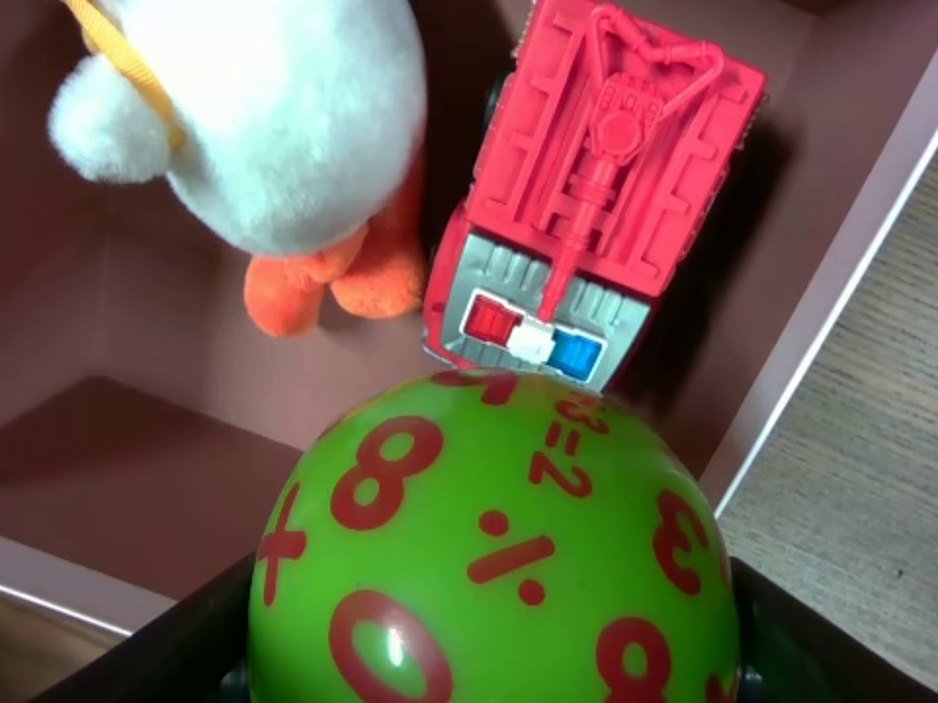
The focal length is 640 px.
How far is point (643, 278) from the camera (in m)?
0.127
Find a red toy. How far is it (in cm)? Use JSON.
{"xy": [626, 98], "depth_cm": 11.1}
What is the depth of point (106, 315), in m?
0.221
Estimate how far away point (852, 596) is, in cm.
23.3
